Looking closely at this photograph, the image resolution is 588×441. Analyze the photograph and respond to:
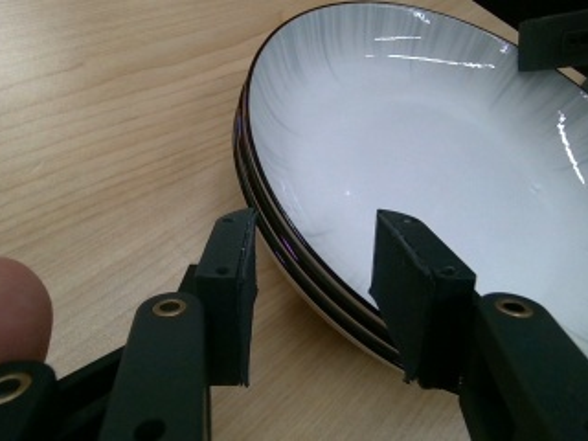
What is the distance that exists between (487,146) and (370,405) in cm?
14.1

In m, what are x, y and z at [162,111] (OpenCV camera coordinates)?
(-0.062, -0.051, 0.185)

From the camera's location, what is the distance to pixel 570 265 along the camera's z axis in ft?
0.560

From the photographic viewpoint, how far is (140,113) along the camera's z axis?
0.594 ft

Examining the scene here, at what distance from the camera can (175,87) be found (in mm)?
197

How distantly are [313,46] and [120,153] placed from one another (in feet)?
0.314

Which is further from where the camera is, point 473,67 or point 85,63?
point 473,67

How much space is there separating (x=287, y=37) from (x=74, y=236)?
11.3cm

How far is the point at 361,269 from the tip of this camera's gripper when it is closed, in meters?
0.034

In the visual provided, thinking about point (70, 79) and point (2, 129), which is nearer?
point (2, 129)

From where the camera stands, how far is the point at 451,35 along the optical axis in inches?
8.02

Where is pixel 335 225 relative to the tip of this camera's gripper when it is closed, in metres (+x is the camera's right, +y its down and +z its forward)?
(0.009, -0.006, 0.037)

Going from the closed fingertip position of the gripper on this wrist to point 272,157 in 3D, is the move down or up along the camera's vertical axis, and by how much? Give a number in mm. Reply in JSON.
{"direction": "up", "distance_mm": 31}

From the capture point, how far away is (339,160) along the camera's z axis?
0.170m

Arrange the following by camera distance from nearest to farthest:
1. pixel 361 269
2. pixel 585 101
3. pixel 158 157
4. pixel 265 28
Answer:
pixel 361 269, pixel 158 157, pixel 585 101, pixel 265 28

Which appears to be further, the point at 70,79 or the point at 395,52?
the point at 395,52

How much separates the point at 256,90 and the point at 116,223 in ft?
0.235

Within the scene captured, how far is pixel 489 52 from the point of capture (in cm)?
20.6

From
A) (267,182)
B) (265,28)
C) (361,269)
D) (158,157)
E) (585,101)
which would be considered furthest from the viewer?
(265,28)

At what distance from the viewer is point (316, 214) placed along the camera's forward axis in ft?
0.490

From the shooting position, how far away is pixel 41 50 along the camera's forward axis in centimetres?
18.5

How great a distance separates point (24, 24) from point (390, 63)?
0.599 ft

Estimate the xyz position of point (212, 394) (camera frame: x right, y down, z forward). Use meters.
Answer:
(-0.026, 0.055, 0.125)

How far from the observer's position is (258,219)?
0.115m

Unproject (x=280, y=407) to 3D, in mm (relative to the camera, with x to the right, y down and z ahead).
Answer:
(-5, 60, 128)

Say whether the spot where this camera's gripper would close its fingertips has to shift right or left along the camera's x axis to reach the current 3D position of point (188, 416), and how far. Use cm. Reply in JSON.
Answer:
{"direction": "left", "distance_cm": 1.9}
